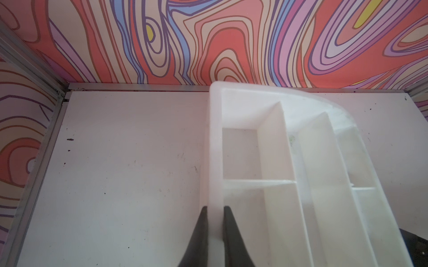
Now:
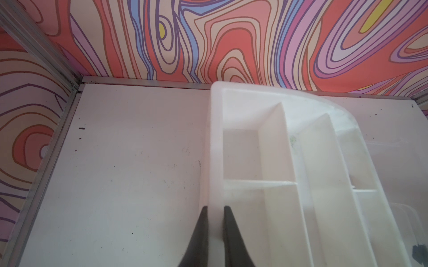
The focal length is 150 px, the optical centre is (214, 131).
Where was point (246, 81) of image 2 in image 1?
[240, 81]
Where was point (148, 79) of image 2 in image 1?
[138, 83]
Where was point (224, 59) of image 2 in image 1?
[217, 60]
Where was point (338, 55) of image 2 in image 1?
[333, 52]
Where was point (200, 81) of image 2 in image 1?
[193, 83]
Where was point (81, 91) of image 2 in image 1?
[67, 99]
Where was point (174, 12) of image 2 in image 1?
[161, 13]
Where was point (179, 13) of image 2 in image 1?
[167, 14]
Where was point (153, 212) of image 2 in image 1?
[149, 223]
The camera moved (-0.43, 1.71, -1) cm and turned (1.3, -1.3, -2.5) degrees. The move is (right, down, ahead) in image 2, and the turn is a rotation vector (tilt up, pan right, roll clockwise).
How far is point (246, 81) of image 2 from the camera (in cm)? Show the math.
Same point in image 1: (240, 81)
Lens distortion: small
Corrected for the turn = (240, 81) rotated by (-1.3, 1.3, 2.5) degrees = (245, 86)
Shift in y = 86 − 81 = 5 px, too small to triangulate
Depth ≈ 48.7 cm
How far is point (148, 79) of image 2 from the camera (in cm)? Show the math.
Same point in image 1: (138, 83)
Lens distortion: small
Corrected for the turn = (138, 83) rotated by (-1.3, 1.3, 2.5) degrees = (145, 84)
Shift in y = 84 − 79 = 5 px, too small to triangulate
Depth ≈ 45.8 cm
